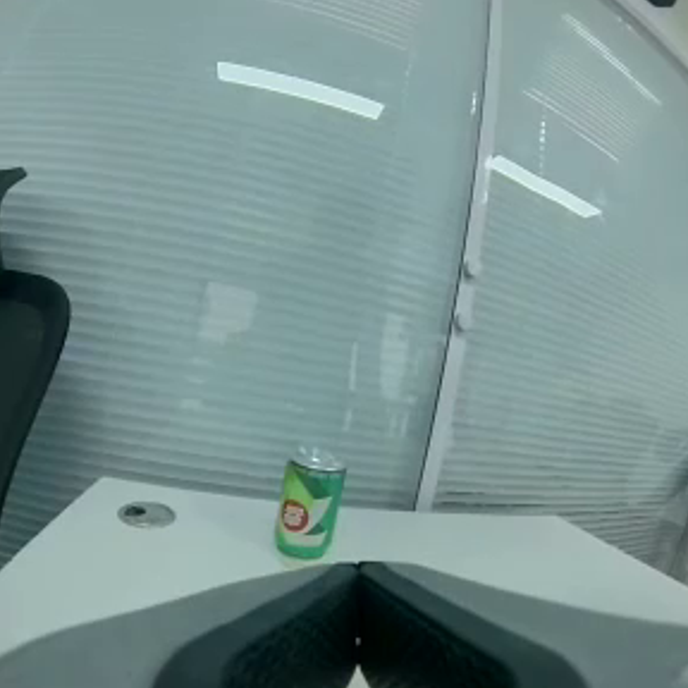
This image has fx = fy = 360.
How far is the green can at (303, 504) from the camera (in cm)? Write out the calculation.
Real size ≈ 5.9 cm
Edge pixels: (281, 501), (338, 511)
Apparent size = √((338 − 281)² + (511 − 501)²) = 58 px
Distance from the camera = focal length × real size ÷ apparent size = 360 × 5.9 ÷ 58 = 36.6 cm
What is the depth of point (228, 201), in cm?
50.1
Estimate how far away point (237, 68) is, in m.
0.467
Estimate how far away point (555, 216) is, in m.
0.657
